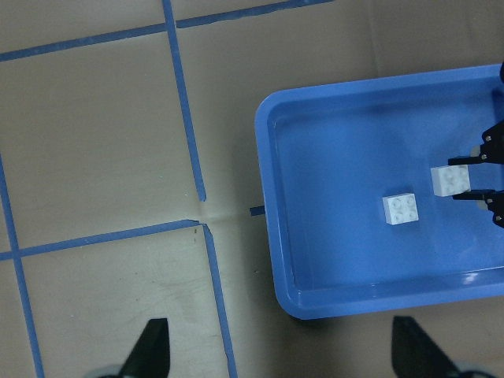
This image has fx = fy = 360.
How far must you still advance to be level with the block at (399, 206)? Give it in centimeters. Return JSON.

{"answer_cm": 26.9}

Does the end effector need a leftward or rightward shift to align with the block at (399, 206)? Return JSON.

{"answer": "right"}

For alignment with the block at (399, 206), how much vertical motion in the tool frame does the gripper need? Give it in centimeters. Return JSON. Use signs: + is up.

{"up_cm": 1.0}

